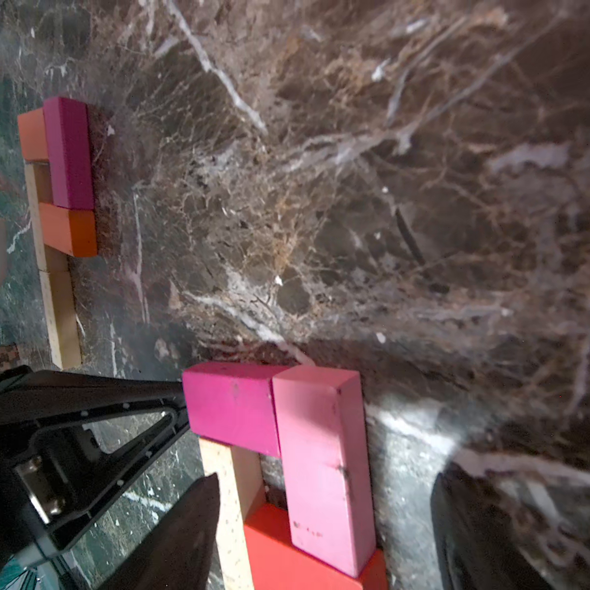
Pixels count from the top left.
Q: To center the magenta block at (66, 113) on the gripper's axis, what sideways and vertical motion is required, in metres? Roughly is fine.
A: 0.16 metres left, then 0.09 metres up
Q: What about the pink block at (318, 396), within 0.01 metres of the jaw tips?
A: no
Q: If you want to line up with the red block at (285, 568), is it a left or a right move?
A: left
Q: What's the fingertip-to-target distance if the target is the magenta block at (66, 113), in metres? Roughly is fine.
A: 0.24 metres
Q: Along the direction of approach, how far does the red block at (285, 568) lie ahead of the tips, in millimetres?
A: 9 millimetres
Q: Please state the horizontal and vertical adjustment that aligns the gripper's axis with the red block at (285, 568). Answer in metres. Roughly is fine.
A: 0.01 metres left, then 0.05 metres down
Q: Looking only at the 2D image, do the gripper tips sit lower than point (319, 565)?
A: no
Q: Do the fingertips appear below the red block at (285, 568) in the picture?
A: no
